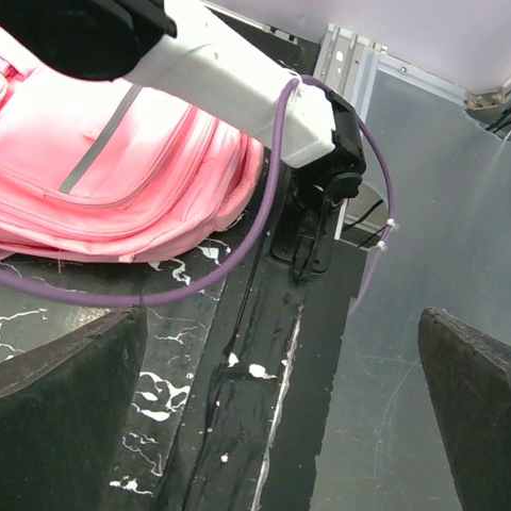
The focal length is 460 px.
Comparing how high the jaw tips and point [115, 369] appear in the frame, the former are higher.
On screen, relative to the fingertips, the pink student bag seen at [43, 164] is higher.
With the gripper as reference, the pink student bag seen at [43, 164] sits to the left.
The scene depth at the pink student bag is 0.41 m.
